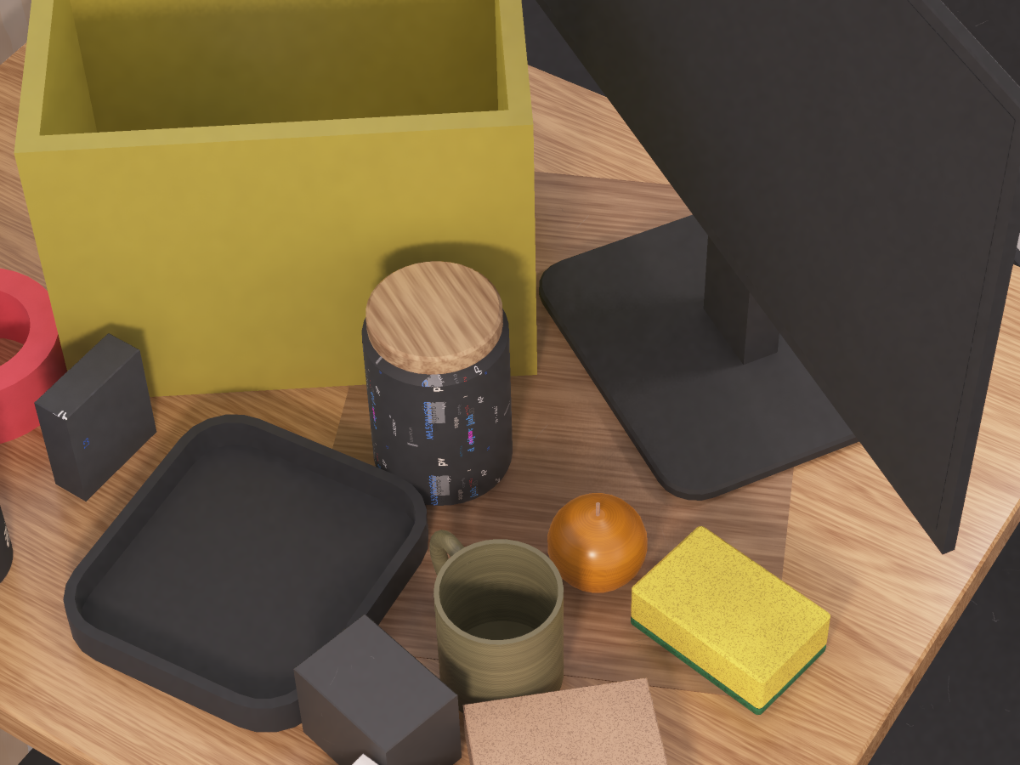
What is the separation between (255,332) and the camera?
148.1 centimetres

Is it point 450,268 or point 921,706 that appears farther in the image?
point 921,706

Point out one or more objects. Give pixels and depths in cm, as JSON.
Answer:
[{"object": "tray", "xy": [244, 567], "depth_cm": 142.6}, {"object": "box", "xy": [376, 701], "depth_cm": 128.7}]

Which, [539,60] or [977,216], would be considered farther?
[539,60]

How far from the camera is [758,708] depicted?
1349mm

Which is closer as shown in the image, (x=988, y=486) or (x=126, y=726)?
(x=126, y=726)

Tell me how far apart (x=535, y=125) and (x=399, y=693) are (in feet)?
1.759

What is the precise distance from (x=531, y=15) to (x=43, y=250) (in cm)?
173.5

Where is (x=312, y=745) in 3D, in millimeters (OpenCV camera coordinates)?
(-113, 208, 1346)

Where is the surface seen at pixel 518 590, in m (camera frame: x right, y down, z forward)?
(0.005, 0.121, 1.369)

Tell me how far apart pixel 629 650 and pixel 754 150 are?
0.301 meters

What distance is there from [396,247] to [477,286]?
0.226ft

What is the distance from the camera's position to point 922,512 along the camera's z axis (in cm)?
130.9

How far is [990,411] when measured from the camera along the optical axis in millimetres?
1501

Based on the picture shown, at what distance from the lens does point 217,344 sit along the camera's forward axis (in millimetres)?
1488

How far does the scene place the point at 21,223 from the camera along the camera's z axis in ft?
5.346

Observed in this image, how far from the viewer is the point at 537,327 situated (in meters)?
1.555

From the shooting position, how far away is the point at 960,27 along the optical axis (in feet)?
3.605
